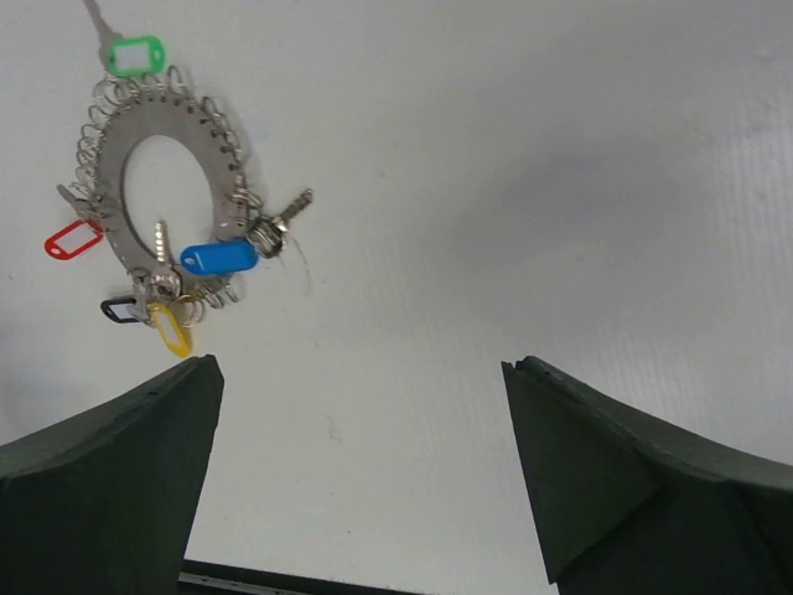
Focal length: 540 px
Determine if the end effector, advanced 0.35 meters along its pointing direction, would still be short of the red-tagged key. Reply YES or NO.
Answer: NO
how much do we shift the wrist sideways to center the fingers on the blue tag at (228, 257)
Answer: 0.084 meters to the left
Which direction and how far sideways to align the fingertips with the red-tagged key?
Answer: 0.225 meters to the left
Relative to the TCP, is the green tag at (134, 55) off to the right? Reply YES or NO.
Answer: NO
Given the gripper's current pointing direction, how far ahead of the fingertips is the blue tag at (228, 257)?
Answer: 0.151 meters
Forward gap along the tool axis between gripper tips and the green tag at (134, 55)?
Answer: 0.261 meters
